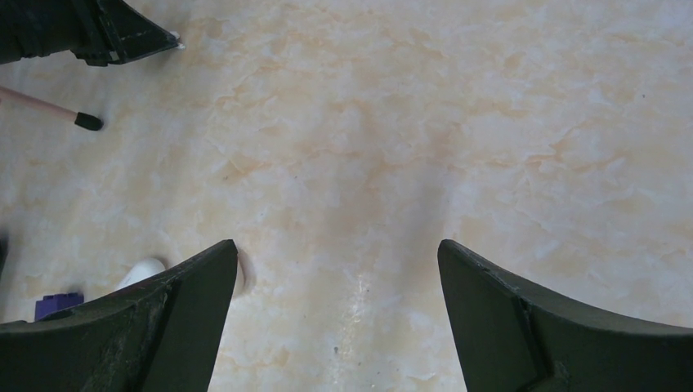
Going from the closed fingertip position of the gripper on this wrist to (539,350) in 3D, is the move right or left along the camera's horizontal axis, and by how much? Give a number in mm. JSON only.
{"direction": "right", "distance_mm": 45}

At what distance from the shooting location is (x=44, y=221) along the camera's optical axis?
462 mm

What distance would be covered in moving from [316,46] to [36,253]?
1.471ft

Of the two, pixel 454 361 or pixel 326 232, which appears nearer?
pixel 454 361

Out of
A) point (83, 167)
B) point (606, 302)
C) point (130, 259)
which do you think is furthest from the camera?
point (83, 167)

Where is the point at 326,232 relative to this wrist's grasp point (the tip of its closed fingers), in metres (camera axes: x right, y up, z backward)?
(-0.017, -0.015, -0.217)

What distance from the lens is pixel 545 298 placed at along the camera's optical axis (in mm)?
87

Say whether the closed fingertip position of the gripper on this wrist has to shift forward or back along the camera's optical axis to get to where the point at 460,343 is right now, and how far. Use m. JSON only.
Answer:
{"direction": "back", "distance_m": 0.027}

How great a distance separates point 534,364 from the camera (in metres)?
0.075

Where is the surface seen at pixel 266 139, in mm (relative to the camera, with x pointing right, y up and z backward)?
(-92, 67, -403)

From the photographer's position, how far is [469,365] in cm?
11.3

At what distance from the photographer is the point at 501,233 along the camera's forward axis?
12.78 inches

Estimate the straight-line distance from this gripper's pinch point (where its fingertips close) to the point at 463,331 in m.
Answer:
0.058

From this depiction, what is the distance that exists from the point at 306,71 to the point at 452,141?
7.22 inches

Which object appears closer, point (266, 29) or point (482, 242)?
point (482, 242)

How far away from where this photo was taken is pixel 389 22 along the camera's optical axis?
0.391 m

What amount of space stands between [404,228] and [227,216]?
7.74 inches

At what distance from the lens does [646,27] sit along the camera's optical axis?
1.069 feet

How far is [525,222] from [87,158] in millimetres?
532

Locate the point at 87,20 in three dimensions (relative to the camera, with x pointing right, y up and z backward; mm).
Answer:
(-262, 179, -352)

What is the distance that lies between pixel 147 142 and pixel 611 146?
0.508 metres

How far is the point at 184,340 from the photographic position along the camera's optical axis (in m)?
0.099

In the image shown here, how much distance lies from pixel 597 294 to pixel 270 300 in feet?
0.993

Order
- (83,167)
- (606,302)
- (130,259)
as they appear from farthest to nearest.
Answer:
(83,167), (130,259), (606,302)

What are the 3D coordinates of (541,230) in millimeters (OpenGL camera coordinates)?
(176, -29, -317)

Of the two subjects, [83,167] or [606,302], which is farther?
[83,167]

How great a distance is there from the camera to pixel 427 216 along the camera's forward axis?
34.3 cm
